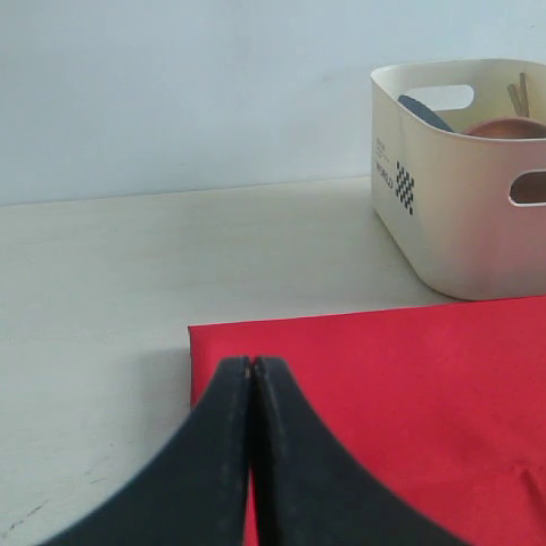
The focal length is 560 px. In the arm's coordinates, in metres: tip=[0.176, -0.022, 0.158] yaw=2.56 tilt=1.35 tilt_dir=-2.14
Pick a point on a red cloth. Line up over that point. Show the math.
Red cloth: at (435, 387)
Going straight down, the gripper lands: below the picture
Offset right in the picture ≈ 0.107 m
Offset up in the picture ≈ 0.173 m
Picture right, in the arm's axes = (cos(yaw), sin(yaw)) = (cos(2.56), sin(2.56)) = (-0.836, 0.549)
Picture up, in the arm's axes = (-sin(yaw), cos(yaw)) = (-0.549, -0.836)
Move = offset right × picture right + offset up × picture up = 0.107 × (-0.836, 0.549) + 0.173 × (-0.549, -0.836) = (-0.184, -0.086) m
Target = tip + move = (0.176, -0.022) + (-0.184, -0.086) = (-0.008, -0.108) m
Distance to move = √((-0.184)² + (-0.086)²) = 0.203 m
Already lined up (within 0.02 m)? 0.203 ≥ 0.02, so no
